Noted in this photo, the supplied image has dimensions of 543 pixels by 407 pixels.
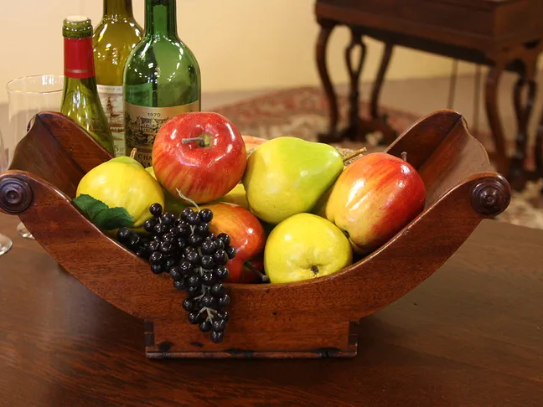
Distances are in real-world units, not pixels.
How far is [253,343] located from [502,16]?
76.3 inches

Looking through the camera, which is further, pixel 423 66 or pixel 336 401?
pixel 423 66

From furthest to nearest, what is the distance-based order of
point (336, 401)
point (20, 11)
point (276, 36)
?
point (276, 36) → point (20, 11) → point (336, 401)

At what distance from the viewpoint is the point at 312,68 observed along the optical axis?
393 cm

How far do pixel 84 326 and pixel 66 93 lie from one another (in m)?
0.35

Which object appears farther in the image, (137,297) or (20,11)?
(20,11)

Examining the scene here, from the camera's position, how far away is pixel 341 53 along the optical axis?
4.00 metres

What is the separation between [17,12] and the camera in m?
2.98

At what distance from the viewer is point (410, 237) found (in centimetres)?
72

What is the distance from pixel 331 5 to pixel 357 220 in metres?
2.27

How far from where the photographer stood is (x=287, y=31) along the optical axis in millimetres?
3781

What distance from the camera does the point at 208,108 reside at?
346 centimetres

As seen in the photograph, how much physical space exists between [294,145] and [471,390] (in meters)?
0.31

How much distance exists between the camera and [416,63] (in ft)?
13.6

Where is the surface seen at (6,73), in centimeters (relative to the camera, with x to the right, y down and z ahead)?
(-106, -52, 303)

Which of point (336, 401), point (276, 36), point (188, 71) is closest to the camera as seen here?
point (336, 401)

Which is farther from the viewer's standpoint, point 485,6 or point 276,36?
point 276,36

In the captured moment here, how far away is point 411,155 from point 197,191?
30 centimetres

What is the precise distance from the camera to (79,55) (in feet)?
3.05

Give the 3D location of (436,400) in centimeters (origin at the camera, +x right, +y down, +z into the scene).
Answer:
(16, 19, 73)

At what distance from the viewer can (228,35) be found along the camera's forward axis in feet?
11.8

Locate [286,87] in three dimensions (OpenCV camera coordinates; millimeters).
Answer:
(75, -596, 3908)

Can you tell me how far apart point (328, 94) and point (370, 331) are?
7.80ft
